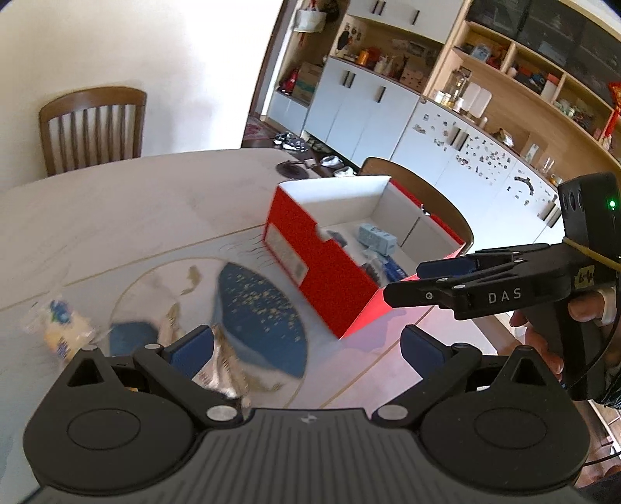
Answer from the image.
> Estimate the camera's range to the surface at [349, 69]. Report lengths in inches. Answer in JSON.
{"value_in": 84}
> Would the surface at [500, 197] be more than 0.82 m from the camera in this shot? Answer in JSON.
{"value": true}
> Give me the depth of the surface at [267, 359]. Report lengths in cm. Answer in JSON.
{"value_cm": 33}
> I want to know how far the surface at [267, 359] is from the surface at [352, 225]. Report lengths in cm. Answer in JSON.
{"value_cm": 35}
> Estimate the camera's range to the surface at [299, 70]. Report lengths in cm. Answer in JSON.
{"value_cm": 251}
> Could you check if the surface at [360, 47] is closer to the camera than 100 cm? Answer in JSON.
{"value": false}
